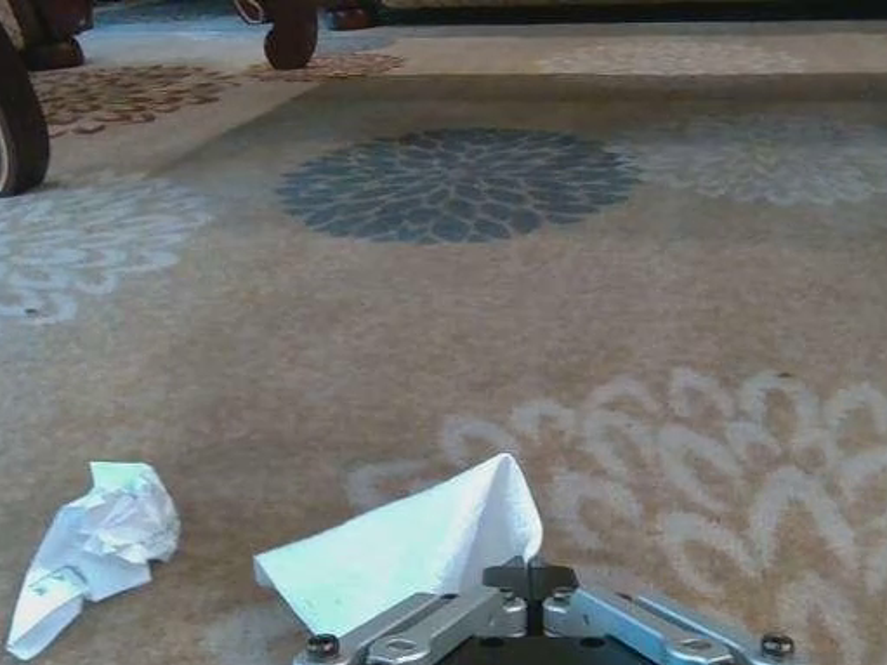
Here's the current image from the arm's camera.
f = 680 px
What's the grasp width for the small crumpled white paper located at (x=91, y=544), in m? roughly 0.040 m
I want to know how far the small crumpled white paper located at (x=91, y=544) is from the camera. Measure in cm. I'd estimate 26.6 cm.
